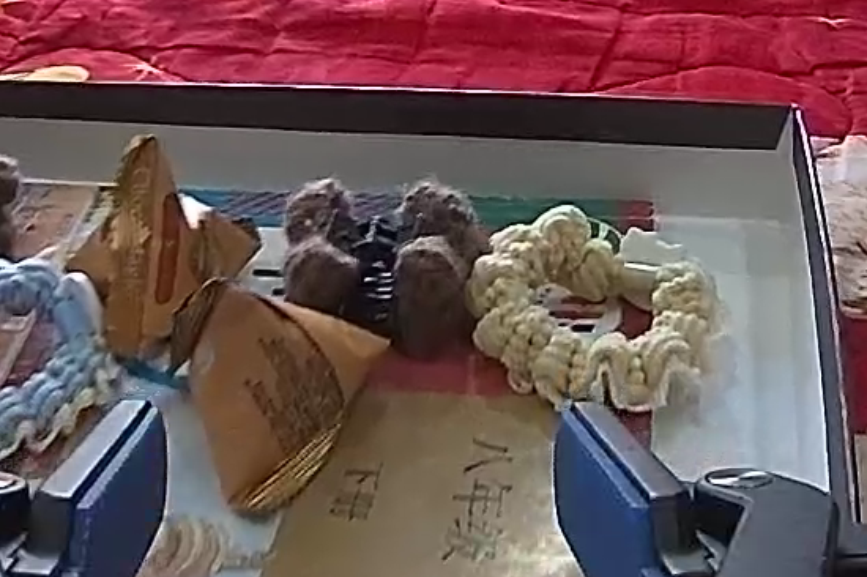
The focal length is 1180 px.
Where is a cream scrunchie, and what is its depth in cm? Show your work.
Location: (560, 253)
Edges: (474, 264), (697, 371)
Size in the image = √((697 − 474)² + (371 − 264)²) = 247 px
True size ≈ 6.4 cm
Depth = focal length × true size ÷ size in the image = 1180 × 6.4 ÷ 247 = 30.6 cm
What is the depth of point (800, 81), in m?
0.45
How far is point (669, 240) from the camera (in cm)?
34.3
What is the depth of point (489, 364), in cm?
30.3
